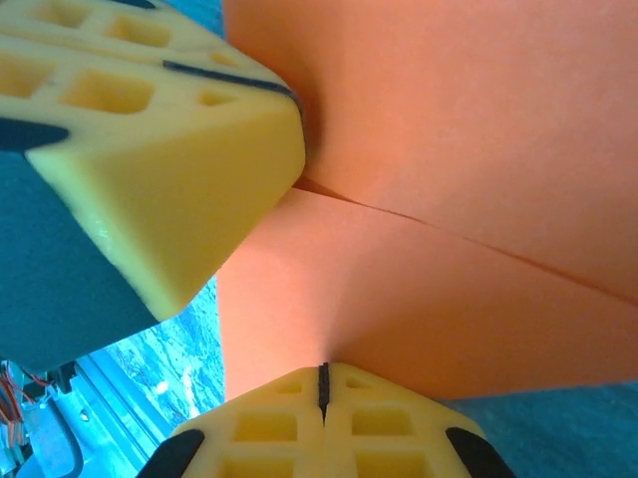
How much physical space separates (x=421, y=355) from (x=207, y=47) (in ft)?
0.229

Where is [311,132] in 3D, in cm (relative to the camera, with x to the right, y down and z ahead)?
(-0.2, -2.2, 7.9)

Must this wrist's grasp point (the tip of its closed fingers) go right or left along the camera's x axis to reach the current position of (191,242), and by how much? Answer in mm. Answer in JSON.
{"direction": "left", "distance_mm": 21}

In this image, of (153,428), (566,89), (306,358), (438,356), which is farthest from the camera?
(153,428)

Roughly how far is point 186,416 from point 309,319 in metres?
0.109

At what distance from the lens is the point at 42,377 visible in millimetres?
323

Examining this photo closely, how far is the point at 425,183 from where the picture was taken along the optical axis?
66 millimetres

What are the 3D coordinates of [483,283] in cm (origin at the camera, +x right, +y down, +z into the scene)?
(2.7, 0.7, 6.4)

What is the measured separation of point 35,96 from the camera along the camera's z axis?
0.047 m

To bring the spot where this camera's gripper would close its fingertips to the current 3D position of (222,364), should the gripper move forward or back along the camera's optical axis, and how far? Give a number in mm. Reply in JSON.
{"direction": "forward", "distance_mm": 39}

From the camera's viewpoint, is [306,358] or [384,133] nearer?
[384,133]

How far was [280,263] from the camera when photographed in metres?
0.097

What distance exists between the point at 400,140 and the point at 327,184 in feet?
0.062

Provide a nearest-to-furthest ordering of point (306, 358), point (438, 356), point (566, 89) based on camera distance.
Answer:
1. point (566, 89)
2. point (438, 356)
3. point (306, 358)

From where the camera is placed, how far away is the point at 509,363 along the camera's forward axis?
64 millimetres

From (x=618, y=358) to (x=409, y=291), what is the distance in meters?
0.033

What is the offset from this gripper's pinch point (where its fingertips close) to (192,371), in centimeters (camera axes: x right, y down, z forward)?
(-5.1, 1.6, 5.7)

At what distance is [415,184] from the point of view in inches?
2.64

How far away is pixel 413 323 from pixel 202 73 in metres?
0.058

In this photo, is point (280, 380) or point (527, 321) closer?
point (527, 321)

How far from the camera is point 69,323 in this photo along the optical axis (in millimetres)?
63

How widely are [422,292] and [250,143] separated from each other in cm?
4.0

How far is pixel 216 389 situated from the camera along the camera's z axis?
0.464 ft

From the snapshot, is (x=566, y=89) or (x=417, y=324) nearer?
(x=566, y=89)

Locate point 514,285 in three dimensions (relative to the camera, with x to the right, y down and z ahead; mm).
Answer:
(30, 7, 60)

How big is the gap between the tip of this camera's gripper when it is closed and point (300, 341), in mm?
13

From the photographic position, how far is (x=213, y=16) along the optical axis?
85 millimetres
